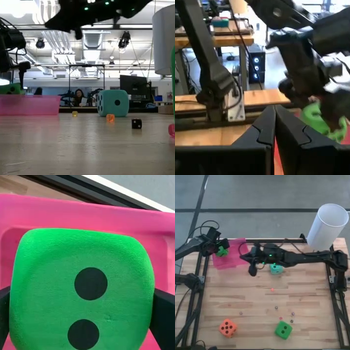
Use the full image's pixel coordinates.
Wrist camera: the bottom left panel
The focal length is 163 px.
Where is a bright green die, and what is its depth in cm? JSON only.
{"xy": [82, 289], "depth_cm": 8.4}
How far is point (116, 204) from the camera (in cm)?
20.6
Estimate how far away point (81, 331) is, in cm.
8.6
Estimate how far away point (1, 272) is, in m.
0.18
